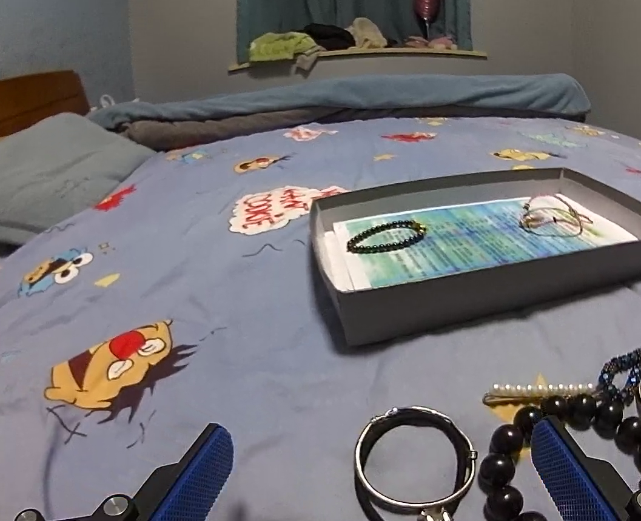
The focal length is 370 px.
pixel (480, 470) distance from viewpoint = 118 mm.
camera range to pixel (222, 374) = 195 mm.
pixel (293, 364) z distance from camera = 198 mm.
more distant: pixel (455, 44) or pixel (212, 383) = Pixel (455, 44).
